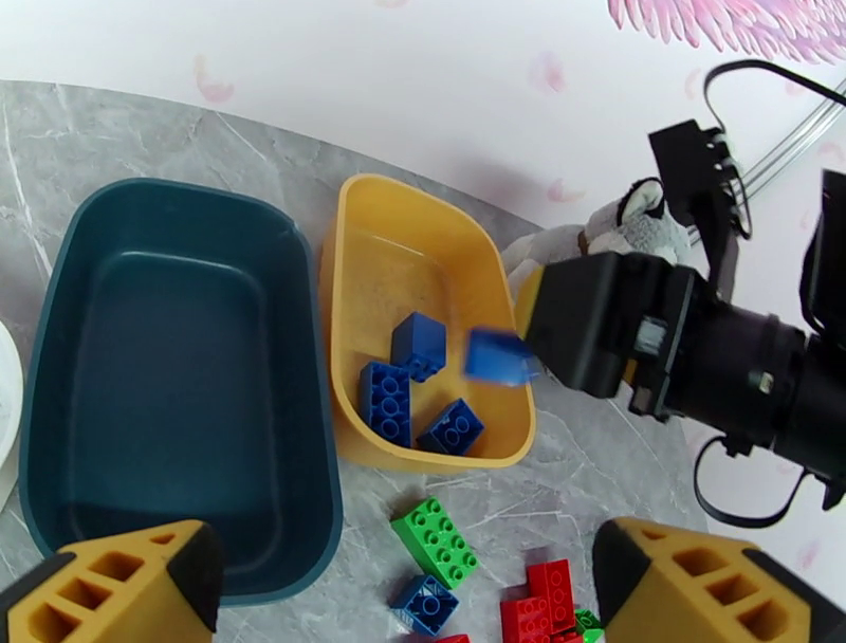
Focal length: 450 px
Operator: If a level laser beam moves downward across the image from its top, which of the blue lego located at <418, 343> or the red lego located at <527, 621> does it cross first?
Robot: the blue lego
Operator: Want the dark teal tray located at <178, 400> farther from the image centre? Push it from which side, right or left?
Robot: right
